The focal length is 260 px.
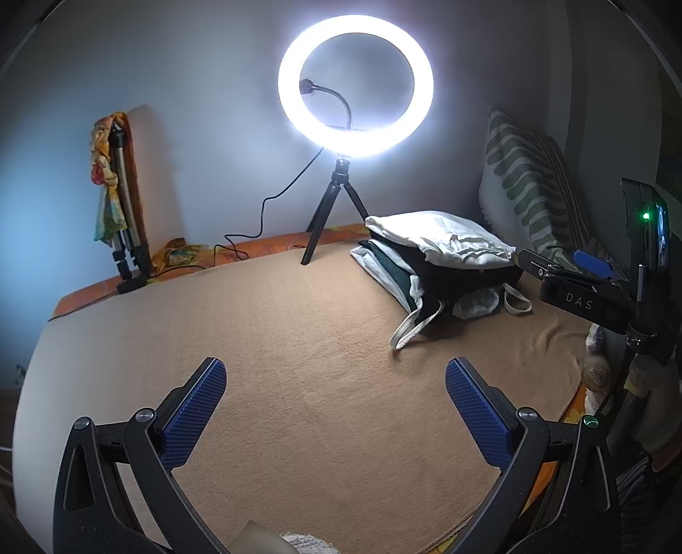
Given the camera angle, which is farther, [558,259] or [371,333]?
[558,259]

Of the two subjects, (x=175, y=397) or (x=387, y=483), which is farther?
(x=387, y=483)

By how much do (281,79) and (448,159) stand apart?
49.3 centimetres

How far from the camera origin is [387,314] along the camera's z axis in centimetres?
35.2

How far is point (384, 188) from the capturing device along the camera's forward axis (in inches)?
23.00

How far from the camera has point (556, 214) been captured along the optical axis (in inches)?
21.47

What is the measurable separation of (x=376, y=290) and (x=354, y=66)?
1.271 ft

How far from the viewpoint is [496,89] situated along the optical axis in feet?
1.676

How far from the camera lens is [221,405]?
0.221m

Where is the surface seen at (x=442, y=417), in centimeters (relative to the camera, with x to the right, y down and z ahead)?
(10.7, 13.7, 22.6)

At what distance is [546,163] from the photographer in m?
0.578

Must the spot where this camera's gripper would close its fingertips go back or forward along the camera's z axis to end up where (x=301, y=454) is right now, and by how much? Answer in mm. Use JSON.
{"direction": "forward", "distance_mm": 60}

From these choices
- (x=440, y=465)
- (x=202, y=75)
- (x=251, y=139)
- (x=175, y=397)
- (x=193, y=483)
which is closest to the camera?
(x=175, y=397)

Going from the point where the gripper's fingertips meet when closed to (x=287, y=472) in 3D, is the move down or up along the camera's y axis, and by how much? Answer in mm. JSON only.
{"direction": "down", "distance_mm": 124}

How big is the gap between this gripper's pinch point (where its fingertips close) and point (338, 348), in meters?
0.175

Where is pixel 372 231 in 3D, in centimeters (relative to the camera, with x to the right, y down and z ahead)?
(6.2, -8.8, 44.1)

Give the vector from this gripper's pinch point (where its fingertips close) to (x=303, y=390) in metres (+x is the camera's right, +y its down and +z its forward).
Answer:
(-0.032, 0.073, 0.115)

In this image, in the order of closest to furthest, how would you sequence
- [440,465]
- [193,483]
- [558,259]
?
1. [193,483]
2. [440,465]
3. [558,259]

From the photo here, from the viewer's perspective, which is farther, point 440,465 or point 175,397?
point 440,465

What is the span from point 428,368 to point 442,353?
0.033 m

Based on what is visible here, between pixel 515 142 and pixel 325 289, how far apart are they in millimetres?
670

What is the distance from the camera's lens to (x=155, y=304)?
34.6cm

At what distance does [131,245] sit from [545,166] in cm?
108.5

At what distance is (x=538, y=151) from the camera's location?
1.863 feet

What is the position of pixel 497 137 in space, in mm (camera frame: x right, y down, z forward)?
(461, -416, 560)

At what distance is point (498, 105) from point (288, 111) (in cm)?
66.6

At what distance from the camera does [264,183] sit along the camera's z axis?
46.4 centimetres
